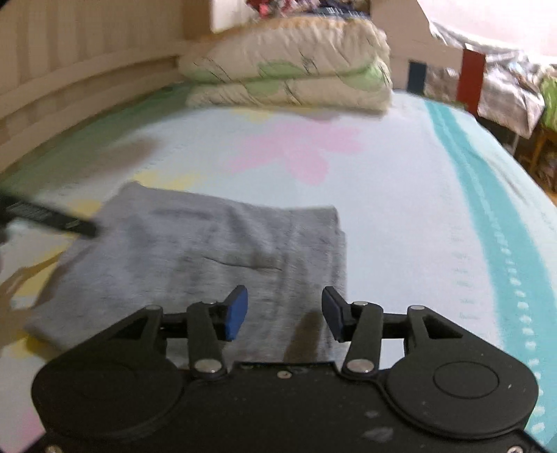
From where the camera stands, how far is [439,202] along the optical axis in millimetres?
365

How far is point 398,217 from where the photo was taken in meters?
0.34

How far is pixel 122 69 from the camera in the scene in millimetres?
725

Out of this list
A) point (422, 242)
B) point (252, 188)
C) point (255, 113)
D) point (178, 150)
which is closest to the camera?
point (422, 242)

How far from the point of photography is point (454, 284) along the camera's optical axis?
0.819 feet

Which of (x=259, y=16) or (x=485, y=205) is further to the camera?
(x=259, y=16)

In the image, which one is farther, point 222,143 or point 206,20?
point 206,20

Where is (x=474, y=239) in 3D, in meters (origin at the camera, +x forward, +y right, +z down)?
(0.301, 0.279, 0.015)

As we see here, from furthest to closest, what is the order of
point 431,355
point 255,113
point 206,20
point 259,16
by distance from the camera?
1. point 259,16
2. point 206,20
3. point 255,113
4. point 431,355

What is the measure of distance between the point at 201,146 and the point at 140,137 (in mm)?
270

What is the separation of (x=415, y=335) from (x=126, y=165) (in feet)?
2.07

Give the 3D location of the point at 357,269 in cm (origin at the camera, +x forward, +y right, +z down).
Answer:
(27.9, 8.3, 4.4)

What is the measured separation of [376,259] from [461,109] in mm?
948

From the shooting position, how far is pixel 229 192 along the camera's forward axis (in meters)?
0.40

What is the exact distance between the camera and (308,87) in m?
0.60

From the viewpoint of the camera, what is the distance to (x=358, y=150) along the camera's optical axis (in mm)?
496

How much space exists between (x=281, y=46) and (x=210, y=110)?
32.1 centimetres

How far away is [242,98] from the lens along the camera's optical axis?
678mm

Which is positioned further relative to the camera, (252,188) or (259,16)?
(259,16)

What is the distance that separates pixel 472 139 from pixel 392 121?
0.27m

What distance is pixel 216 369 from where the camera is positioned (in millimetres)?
53

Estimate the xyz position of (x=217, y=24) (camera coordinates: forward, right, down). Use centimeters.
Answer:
(95.8, -33.9, -103.7)
